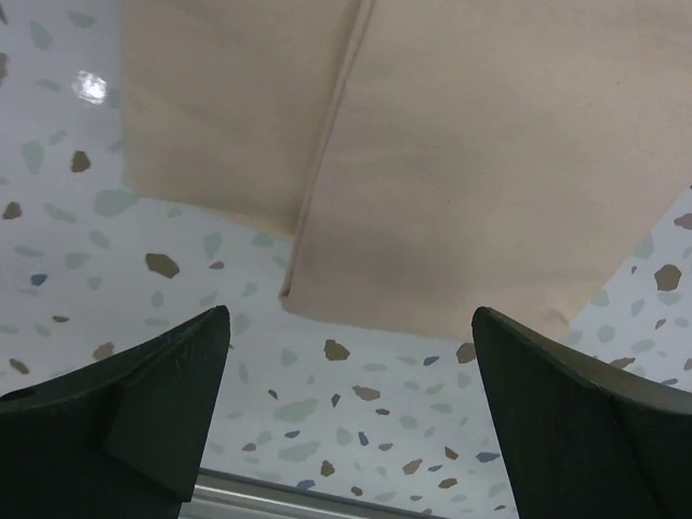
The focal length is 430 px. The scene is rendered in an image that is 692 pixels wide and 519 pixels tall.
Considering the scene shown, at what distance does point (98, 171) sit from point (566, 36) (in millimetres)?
216

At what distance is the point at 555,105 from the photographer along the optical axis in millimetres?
174

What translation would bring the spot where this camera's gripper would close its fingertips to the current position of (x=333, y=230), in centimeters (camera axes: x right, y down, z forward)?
(-0.8, -3.3, 3.6)

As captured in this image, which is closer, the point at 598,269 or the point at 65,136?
the point at 65,136

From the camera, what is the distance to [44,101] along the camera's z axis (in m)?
0.190

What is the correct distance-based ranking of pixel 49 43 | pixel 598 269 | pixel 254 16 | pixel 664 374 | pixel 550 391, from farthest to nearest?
pixel 664 374
pixel 598 269
pixel 49 43
pixel 254 16
pixel 550 391

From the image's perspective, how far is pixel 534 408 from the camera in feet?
0.325

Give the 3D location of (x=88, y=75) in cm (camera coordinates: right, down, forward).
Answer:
(-11.8, -8.4, 18.5)

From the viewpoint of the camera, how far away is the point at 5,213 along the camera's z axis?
21.5cm

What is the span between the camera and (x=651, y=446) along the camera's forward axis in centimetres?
6.0

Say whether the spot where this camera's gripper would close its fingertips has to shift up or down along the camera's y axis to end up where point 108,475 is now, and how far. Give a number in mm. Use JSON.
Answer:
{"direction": "down", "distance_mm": 20}

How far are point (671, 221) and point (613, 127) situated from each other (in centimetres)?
9.3

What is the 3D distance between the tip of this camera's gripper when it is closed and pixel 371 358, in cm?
13.3

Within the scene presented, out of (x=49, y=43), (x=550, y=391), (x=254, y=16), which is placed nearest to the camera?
(x=550, y=391)

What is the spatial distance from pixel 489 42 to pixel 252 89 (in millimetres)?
93

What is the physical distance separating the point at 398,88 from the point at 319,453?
0.266m

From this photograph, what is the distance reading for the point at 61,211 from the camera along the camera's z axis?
8.50 inches

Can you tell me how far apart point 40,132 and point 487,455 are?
355 mm

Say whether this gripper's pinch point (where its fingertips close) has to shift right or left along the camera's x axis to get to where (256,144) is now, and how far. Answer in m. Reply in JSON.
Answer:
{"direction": "left", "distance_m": 0.040}

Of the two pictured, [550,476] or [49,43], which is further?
[49,43]

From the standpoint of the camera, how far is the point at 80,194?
0.696 feet

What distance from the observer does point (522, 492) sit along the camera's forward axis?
0.350ft

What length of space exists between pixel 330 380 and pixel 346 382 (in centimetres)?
1.1

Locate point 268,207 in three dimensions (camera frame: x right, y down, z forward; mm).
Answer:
(-39, -27, 196)

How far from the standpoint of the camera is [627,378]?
84 mm

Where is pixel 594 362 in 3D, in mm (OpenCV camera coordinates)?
(53, 21, 93)
